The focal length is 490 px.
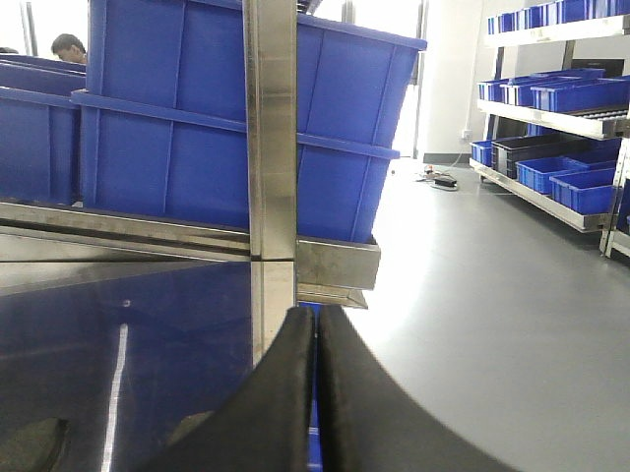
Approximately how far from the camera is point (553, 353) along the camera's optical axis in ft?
6.787

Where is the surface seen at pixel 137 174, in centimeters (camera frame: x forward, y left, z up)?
(71.8, 26.1, 6.8)

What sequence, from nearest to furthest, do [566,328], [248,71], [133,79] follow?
[248,71] < [133,79] < [566,328]

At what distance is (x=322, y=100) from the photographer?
0.703 metres

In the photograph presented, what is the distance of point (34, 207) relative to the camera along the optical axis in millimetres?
670

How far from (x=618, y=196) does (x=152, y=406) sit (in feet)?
11.025

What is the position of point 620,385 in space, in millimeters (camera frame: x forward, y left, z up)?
(1865, -1164, -632)

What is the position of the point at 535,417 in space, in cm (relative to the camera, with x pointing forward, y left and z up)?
(169.2, -76.2, -68.1)

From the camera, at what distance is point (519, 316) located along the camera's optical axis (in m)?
2.359

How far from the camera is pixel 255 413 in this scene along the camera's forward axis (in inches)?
2.86

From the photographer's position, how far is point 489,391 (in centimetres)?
182.0

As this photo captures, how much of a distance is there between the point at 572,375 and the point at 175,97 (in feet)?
6.220

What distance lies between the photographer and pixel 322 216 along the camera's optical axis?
0.759m

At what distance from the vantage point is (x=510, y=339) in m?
2.163

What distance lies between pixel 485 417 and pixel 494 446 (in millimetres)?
141

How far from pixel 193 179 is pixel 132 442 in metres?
0.443

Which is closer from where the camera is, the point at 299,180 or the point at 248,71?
the point at 248,71

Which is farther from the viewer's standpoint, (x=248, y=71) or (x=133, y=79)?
(x=133, y=79)

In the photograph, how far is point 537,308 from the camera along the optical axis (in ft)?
7.985

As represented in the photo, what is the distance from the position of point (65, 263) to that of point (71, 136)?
0.668 feet

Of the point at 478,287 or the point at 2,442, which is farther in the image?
the point at 478,287

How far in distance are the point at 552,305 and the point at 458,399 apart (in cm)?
99.1

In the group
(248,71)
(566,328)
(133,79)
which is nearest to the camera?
(248,71)
